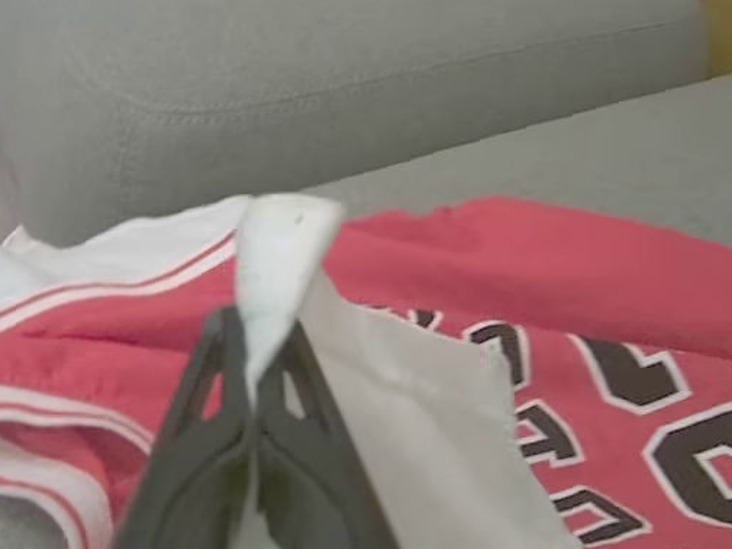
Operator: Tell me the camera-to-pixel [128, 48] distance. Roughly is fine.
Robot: ~44 cm
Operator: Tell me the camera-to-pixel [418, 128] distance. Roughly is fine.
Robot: ~51 cm
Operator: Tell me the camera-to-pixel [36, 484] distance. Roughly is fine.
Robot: ~20 cm
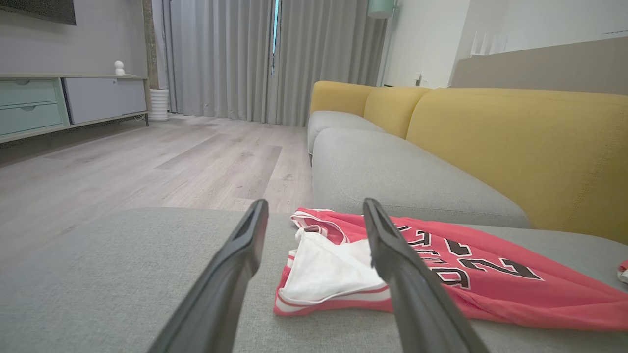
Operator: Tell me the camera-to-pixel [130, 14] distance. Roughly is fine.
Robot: ~243 cm
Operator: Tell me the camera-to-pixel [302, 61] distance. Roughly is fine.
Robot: ~328 cm
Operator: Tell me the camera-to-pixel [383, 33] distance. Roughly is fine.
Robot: ~320 cm
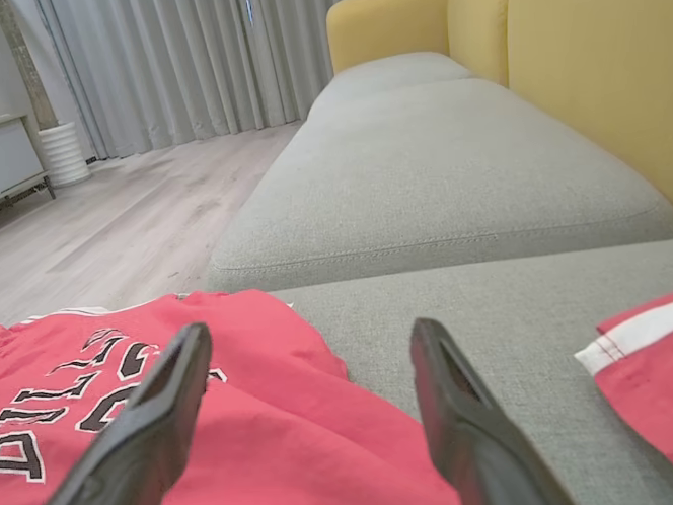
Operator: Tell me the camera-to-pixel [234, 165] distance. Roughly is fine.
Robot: ~268 cm
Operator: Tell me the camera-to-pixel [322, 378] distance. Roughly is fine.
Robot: ~24 cm
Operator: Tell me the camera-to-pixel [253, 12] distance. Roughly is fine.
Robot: ~340 cm
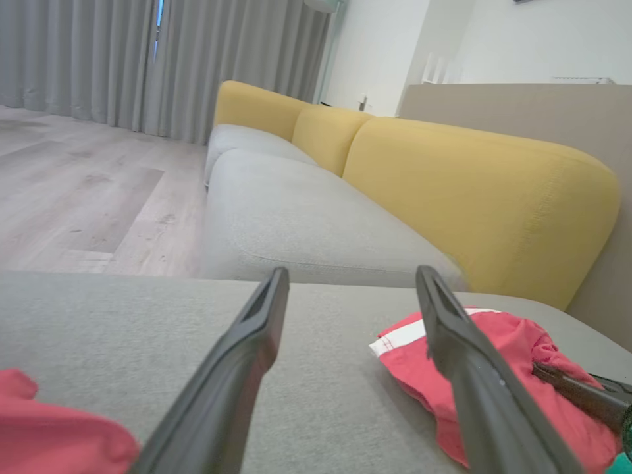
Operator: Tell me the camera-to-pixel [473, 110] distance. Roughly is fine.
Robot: ~129 cm
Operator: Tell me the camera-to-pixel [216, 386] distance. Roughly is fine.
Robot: ~7 cm
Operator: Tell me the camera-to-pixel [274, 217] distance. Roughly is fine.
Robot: ~69 cm
